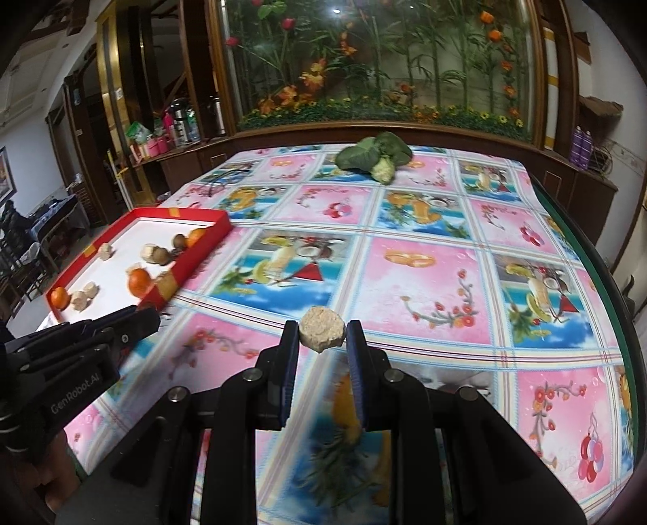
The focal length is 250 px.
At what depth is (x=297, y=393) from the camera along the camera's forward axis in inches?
6.00

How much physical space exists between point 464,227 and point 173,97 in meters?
2.222

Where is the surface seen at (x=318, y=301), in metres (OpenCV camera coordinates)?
(-0.002, 0.030, 0.217)

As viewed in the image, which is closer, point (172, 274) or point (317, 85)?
point (172, 274)

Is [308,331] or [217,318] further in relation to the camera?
[217,318]

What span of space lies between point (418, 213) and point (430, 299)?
15.6 centimetres

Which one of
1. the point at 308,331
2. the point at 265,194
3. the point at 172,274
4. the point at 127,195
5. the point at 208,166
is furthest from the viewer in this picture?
the point at 127,195

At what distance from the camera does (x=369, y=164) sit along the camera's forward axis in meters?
0.396

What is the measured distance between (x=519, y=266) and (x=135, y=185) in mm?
2569

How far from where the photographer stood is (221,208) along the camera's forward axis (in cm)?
39.5

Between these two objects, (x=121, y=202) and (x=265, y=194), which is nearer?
(x=265, y=194)

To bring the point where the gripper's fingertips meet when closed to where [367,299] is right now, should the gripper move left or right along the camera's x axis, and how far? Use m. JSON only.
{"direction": "right", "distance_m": 0.040}

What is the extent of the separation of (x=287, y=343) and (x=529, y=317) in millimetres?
217

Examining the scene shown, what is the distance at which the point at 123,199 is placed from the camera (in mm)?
2887

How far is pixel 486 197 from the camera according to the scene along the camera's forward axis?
1.131 feet

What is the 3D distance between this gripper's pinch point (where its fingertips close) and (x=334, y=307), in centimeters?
8.0

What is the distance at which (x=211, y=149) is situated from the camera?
131.0cm

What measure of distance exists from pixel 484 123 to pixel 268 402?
140.2 centimetres

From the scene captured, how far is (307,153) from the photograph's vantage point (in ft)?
1.770

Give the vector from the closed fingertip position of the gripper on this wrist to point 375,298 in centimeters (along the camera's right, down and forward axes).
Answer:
(4.6, -0.9, 8.2)

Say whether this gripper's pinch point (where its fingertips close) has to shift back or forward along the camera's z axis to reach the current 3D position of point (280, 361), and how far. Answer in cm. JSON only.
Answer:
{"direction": "back", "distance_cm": 4.9}

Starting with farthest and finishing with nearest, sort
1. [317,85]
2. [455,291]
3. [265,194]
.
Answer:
[317,85] > [265,194] > [455,291]

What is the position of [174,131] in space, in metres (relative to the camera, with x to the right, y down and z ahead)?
(-1.071, -0.991, 1.397)

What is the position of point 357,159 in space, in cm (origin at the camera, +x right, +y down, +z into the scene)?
(6.6, -19.2, 41.5)

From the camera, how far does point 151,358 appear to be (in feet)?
0.583

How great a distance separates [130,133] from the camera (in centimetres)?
127.3

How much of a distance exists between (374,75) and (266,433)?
4.570 feet
